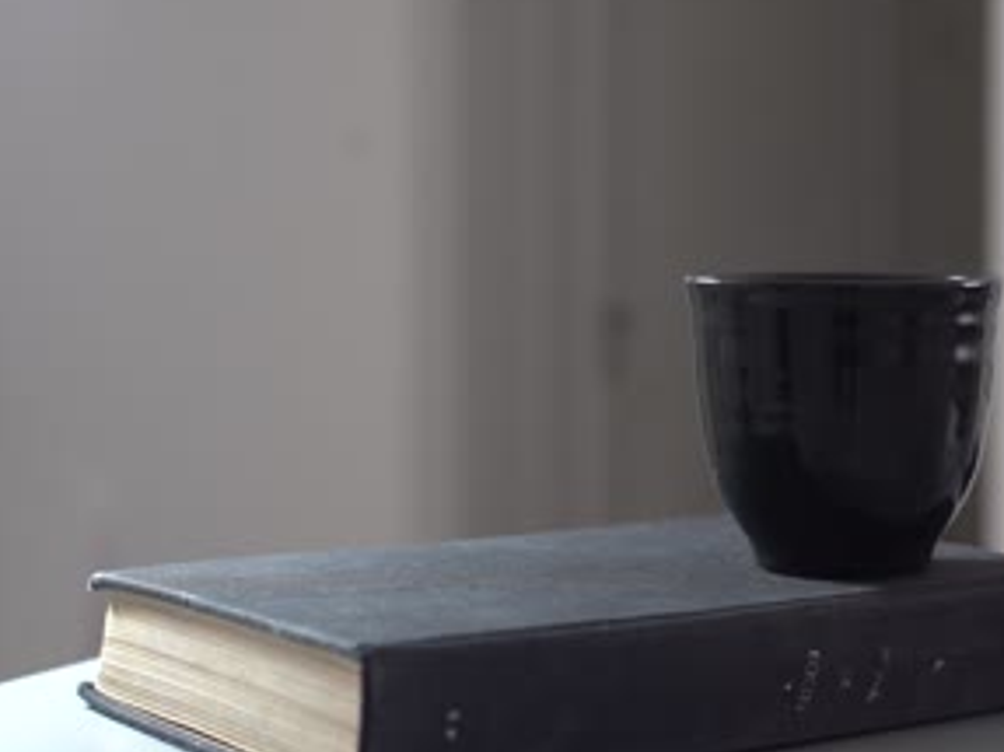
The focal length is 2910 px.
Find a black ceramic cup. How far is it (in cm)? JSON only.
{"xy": [844, 410], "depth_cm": 79.2}
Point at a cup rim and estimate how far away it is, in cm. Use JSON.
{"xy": [844, 281], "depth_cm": 78.7}
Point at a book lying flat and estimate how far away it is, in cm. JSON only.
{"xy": [564, 659], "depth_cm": 73.2}
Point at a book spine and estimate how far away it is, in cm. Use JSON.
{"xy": [708, 690], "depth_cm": 76.0}
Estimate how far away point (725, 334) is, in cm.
80.4
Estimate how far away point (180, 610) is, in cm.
78.2
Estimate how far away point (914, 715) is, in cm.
81.3
